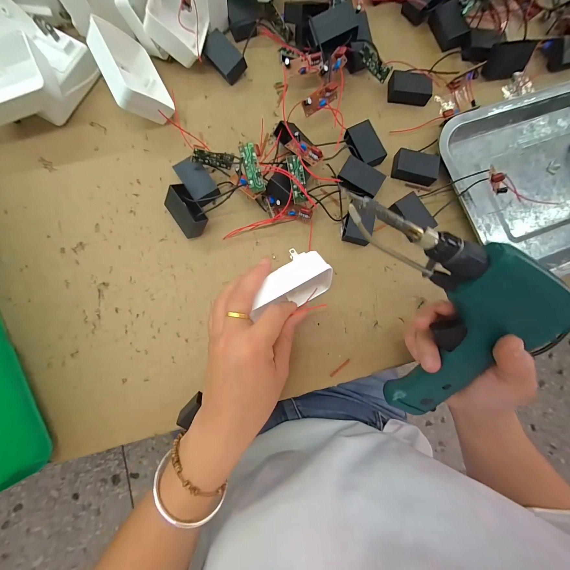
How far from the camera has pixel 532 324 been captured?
176 millimetres

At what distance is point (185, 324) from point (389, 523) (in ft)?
0.770

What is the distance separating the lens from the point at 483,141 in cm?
30.9

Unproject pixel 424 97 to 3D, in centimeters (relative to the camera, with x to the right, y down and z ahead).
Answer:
(17.0, -22.7, 30.2)

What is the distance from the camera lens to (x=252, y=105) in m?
0.301

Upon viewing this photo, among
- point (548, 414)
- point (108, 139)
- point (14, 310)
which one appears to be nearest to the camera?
point (14, 310)

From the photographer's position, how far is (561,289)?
0.160 metres

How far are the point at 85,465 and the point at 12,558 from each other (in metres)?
0.367

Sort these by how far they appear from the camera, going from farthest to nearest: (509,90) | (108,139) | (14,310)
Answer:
1. (509,90)
2. (108,139)
3. (14,310)

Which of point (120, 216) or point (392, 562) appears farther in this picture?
point (120, 216)

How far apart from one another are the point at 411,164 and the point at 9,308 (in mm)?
454

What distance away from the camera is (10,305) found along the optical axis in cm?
25.2

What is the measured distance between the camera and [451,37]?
0.308m

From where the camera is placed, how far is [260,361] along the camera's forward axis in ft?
0.601

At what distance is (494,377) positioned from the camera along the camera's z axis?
7.99 inches

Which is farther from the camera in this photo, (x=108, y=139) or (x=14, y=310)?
(x=108, y=139)

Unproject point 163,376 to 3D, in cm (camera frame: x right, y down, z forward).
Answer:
(-12.4, 9.4, 25.4)

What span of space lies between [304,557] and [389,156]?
37.6cm

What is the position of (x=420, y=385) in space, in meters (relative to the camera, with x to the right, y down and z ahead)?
(0.127, 0.094, 0.232)

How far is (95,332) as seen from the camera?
0.253m

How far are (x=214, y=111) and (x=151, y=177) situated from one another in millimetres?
110

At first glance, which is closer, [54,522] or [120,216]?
[120,216]

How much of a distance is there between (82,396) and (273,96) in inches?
15.34
